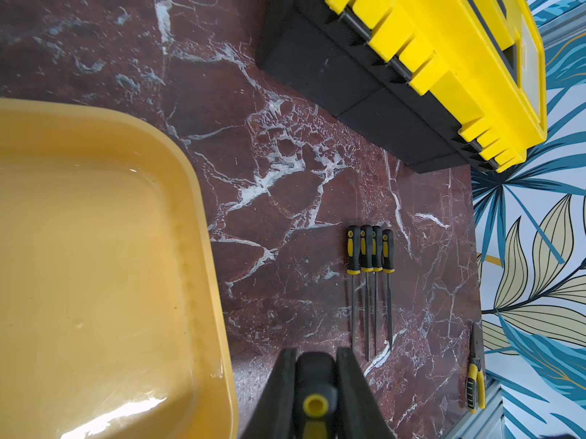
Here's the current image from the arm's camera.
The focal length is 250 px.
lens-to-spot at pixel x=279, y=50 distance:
0.247 meters.
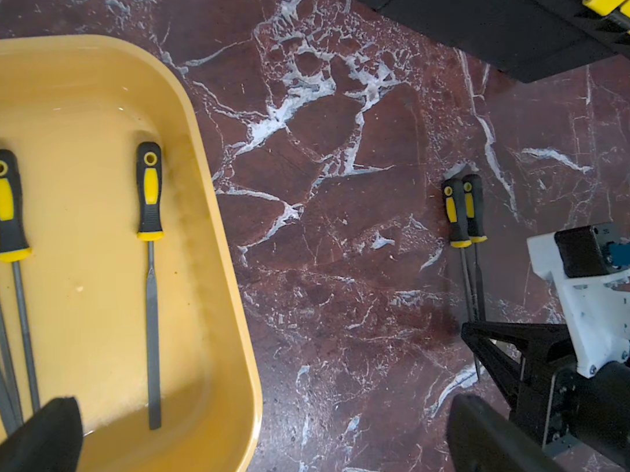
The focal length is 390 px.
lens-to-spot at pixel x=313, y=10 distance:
0.325 meters.
